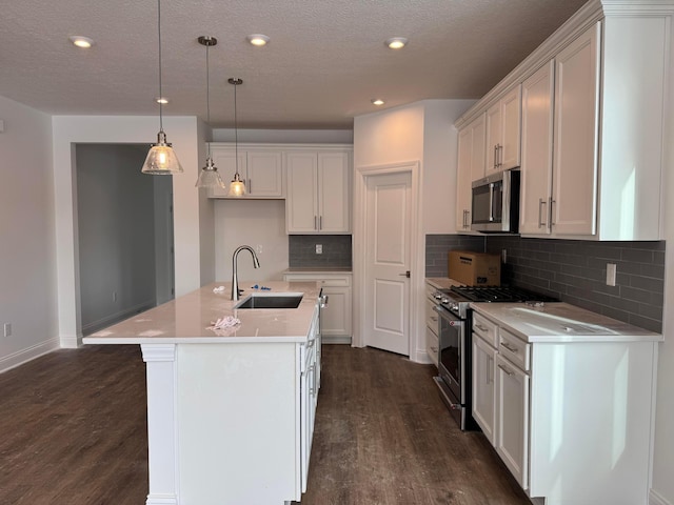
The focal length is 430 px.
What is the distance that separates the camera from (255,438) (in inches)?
81.5

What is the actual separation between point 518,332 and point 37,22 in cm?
334

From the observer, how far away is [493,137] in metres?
3.27

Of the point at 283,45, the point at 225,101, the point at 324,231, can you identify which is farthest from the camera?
the point at 324,231

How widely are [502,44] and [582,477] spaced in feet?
8.96

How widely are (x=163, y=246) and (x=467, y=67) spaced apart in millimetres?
5680

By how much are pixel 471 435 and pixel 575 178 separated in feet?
5.91

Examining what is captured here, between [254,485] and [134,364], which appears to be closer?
[254,485]

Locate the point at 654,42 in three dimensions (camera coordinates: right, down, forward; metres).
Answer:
(1.45, -0.96, 1.95)

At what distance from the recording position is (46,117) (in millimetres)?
4770

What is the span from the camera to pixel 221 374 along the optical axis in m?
2.07

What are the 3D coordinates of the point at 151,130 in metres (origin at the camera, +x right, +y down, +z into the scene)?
(-2.13, -1.40, 4.91)

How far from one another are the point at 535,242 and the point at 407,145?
1.76m

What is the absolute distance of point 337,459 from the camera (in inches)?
102

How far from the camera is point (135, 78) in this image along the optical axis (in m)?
3.64

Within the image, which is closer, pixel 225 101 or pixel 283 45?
pixel 283 45

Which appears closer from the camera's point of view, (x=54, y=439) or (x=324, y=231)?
(x=54, y=439)

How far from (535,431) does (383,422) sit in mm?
1264

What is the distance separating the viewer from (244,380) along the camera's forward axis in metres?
2.07

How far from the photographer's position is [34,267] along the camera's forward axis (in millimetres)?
4598

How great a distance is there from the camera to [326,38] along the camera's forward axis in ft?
9.48

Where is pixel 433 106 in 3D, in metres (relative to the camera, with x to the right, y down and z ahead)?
(0.97, -1.47, 4.32)

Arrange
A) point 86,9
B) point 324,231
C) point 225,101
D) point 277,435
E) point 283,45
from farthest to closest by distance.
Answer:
1. point 324,231
2. point 225,101
3. point 283,45
4. point 86,9
5. point 277,435
